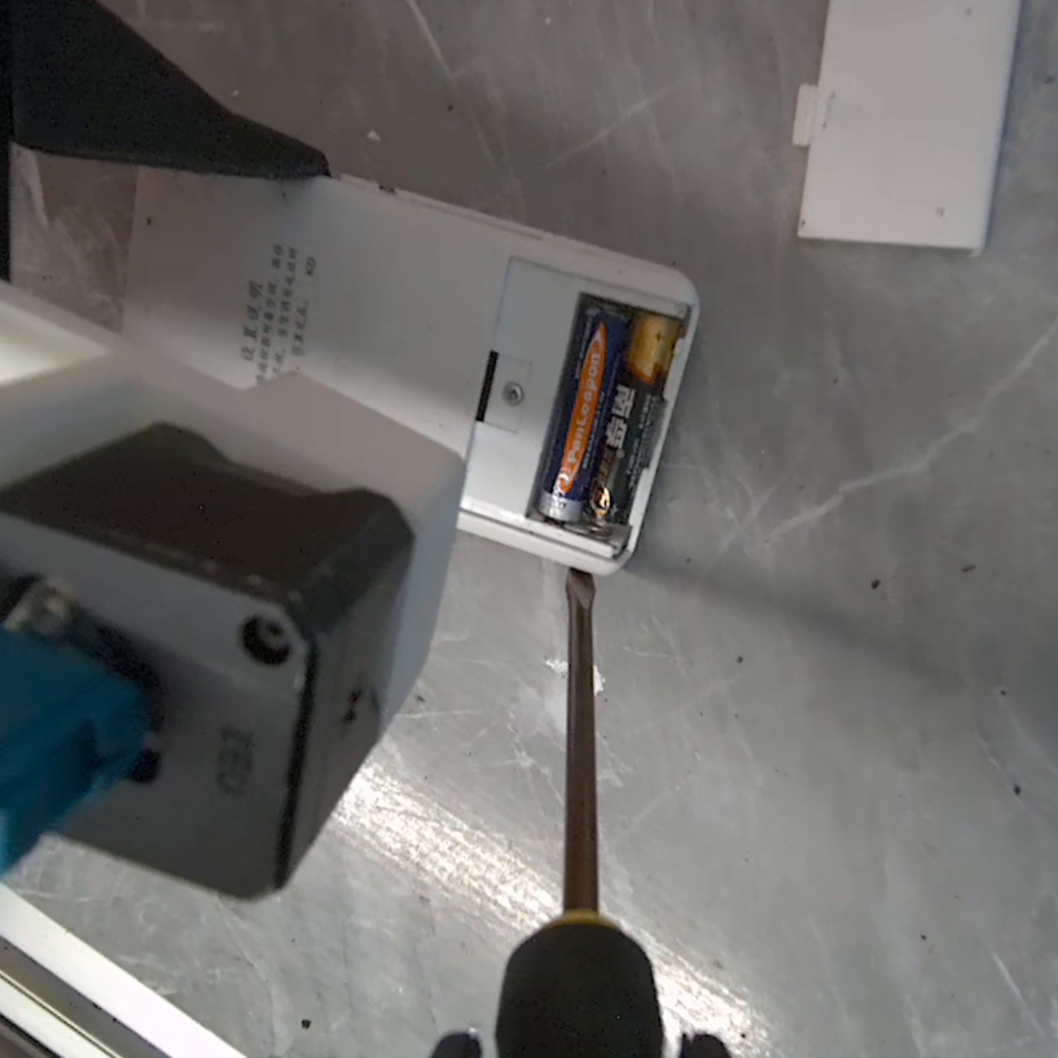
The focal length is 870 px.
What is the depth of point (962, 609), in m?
0.190
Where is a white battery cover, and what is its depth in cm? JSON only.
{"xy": [912, 117], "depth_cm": 18.3}
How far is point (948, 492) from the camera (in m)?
0.190
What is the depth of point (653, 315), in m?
0.180
